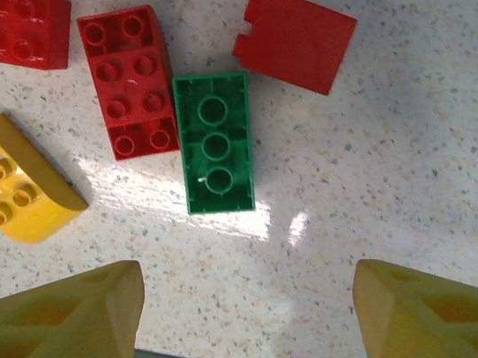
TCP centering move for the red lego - left 0.05 metres, then up 0.03 metres
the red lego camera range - 0.15 metres
